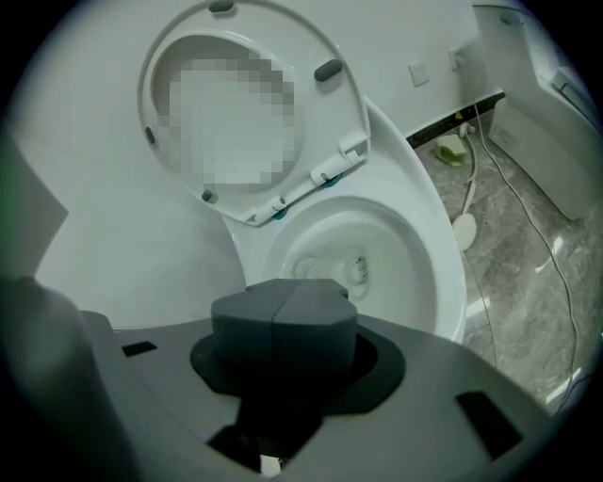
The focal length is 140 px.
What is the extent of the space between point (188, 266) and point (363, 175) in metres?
0.809

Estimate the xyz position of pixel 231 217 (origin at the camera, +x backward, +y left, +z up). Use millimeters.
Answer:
(-341, 181, 54)

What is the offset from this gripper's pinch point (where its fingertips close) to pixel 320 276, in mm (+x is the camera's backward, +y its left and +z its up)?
(-280, -60, -52)

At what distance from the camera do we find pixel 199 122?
7.28 inches

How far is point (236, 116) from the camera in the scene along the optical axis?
0.187m

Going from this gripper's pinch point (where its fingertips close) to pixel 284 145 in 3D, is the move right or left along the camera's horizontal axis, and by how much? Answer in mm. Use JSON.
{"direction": "left", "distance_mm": 23}

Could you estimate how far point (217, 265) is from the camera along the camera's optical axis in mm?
725

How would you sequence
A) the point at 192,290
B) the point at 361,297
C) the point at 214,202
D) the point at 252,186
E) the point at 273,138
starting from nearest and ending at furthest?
the point at 273,138
the point at 252,186
the point at 214,202
the point at 361,297
the point at 192,290

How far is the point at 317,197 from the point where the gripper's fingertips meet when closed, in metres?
0.223

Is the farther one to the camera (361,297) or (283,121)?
(361,297)

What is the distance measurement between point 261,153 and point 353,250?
12.85 inches

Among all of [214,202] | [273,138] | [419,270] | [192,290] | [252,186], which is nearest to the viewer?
[419,270]

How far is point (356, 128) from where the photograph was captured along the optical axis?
0.175 m

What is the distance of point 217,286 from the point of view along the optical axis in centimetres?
66.7

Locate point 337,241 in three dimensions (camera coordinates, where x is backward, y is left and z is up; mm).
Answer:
(-353, -91, -7)

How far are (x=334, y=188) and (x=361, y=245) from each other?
161mm

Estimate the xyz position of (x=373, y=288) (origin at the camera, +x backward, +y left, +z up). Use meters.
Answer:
(-0.319, -0.178, -0.123)

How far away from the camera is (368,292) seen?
0.334 metres

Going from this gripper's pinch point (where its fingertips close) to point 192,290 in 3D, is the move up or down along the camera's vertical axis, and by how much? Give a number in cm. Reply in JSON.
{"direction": "down", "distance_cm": 19.5}

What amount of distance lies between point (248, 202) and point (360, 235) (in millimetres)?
265

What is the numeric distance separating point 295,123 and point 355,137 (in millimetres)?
97

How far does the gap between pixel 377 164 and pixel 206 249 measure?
0.858 m

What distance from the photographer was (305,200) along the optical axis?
0.971ft

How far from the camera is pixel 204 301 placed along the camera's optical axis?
22.85 inches

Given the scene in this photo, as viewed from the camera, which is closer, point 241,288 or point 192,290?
point 192,290

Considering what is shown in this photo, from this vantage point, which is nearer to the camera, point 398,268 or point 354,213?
point 398,268

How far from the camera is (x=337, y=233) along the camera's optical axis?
33.5cm
